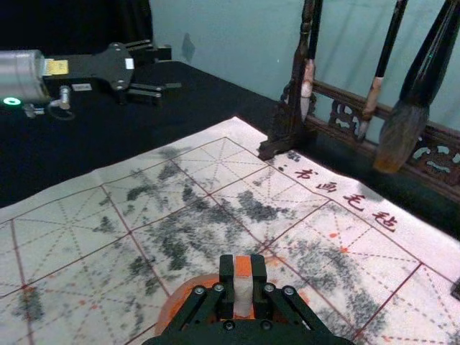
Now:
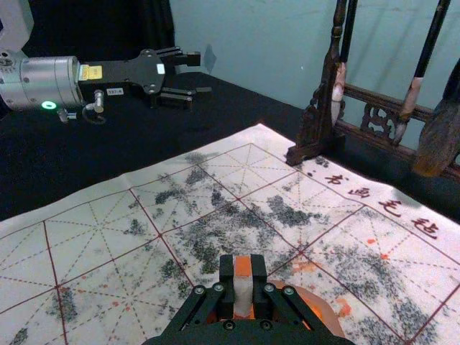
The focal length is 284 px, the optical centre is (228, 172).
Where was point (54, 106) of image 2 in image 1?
[17, 101]
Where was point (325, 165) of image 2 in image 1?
[297, 159]
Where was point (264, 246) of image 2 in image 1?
[231, 242]
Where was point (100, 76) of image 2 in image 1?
[65, 71]
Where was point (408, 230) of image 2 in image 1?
[369, 223]
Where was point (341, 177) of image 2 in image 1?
[311, 171]
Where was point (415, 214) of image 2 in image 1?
[376, 208]
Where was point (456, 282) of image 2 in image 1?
[407, 272]
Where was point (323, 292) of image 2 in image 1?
[284, 286]
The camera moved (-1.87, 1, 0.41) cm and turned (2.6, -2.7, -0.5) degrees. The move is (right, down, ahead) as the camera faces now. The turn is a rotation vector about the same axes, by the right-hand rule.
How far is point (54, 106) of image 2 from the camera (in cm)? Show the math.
Same point in image 1: (17, 101)
Lens distortion: small
Without the rotation = (17, 101) rotated by (-2.6, 2.7, 0.5) degrees = (40, 115)
Parallax in x = 40 - 54 = -14 px
Pixels from centre = 40 - 228 = -188 px
Depth = (focal length * move right - pixels from centre * move ahead) / parallax = (284 * (-1.87) - (-188) * 0.41) / (-14) = (-531.08 - (-77.08)) / (-14) = -454 / (-14) = 32.4 cm
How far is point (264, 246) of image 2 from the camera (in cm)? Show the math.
Same point in image 1: (231, 242)
Lens distortion: small
Without the rotation = (231, 242) rotated by (-2.6, 2.7, 0.5) degrees = (244, 256)
Parallax in x = 244 - 264 = -20 px
Pixels from centre = 244 - 228 = 16 px
Depth = (focal length * move right - pixels from centre * move ahead) / parallax = (284 * (-1.87) - 16 * 0.41) / (-20) = (-531.08 - 6.56) / (-20) = -537.64 / (-20) = 26.9 cm
